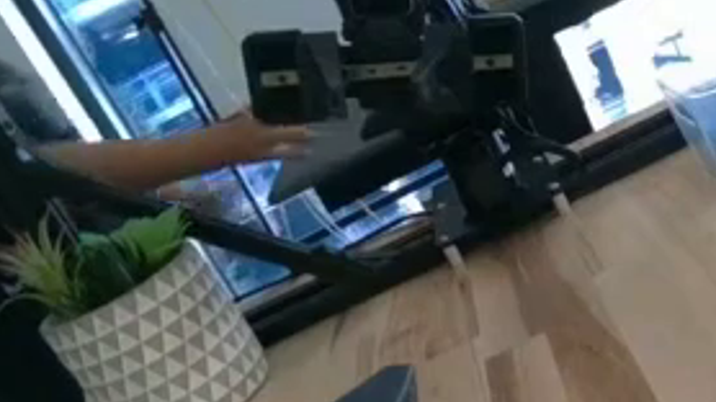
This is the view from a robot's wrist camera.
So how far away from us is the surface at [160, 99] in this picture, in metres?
3.817 metres
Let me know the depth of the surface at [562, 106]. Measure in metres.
1.141 metres
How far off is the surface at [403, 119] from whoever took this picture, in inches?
28.4 inches
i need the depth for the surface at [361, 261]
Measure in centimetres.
79.8 centimetres
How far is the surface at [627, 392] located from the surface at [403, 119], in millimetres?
358 millimetres
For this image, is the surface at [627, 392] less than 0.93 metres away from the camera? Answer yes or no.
yes
